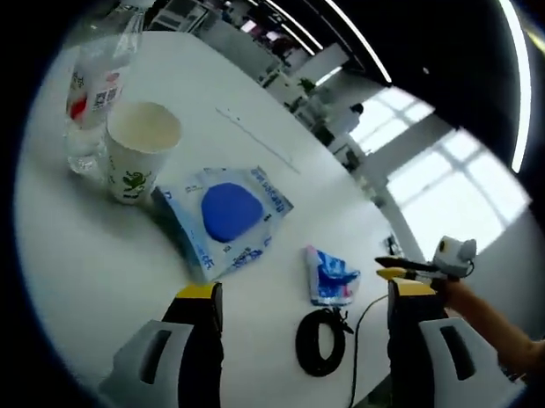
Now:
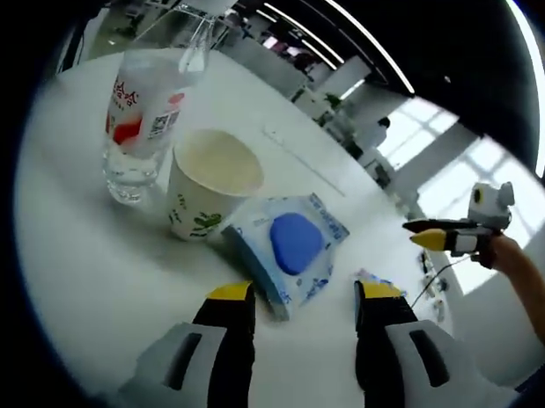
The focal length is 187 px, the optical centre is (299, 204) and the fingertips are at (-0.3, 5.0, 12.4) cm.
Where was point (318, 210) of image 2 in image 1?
[261, 183]
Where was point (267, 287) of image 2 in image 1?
[187, 249]
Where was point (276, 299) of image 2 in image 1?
[195, 261]
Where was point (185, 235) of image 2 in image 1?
[120, 196]
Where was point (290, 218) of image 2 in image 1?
[227, 188]
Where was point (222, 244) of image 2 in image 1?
[152, 207]
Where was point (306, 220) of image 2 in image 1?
[246, 191]
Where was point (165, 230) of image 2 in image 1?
[106, 193]
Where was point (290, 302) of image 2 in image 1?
[212, 266]
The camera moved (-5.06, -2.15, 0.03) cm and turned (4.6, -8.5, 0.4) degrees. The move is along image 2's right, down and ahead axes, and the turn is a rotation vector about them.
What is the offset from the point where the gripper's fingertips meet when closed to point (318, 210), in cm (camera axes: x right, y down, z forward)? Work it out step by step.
Same point in image 1: (261, 183)
Lens distortion: small
With the camera's turn undone = (261, 183) rotated by (-4.6, 8.5, -0.4) degrees = (289, 199)
Parallax in x = 289 − 318 = -29 px
Pixels from centre = 289 − 299 = -10 px
Depth = (focal length × move right − pixels from centre × move ahead) / parallax = (187 × (-5.06) − (-10) × 0.03) / (-29) = (-946.22 − (-0.3)) / (-29) = -945.92 / (-29) = 32.6 cm
Right of the camera = (x − centre x) × depth / focal length = (318 − 299) × 32.6 / 187 = 3.3 cm
Down from the camera = (y − centre y) × depth / focal length = (210 − 204) × 32.6 / 187 = 1.0 cm
From the fingertips = (right, down, depth) − fingertips = (3.3, 1.0, 32.6) − (-0.3, 5.0, 12.4) = (3.6, -4.0, 20.2) cm
Between the fingers? no
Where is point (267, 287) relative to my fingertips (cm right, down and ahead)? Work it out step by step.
Same point in image 1: (187, 249)
Lens distortion: too large to triangulate
Estimated depth ≈ 15.7 cm
Right of the camera ≈ -3.0 cm
Down from the camera ≈ 7.6 cm
From the fingertips = (right, down, depth) − fingertips = (-3.0, 7.6, 15.7) − (-0.3, 5.0, 12.4) = (-2.7, 2.6, 3.3) cm
Between the fingers? no
